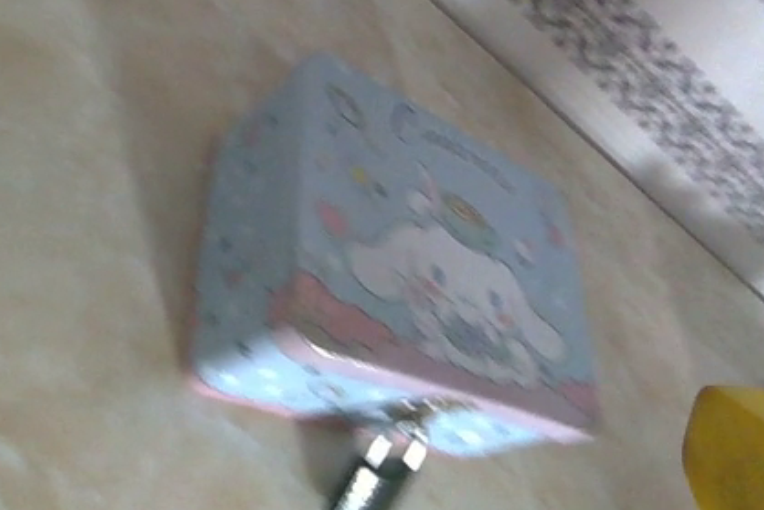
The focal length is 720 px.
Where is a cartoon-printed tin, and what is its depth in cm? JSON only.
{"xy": [390, 267], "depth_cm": 27.0}
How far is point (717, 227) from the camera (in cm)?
70.8
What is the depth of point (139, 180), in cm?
30.5
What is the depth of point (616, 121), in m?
0.634
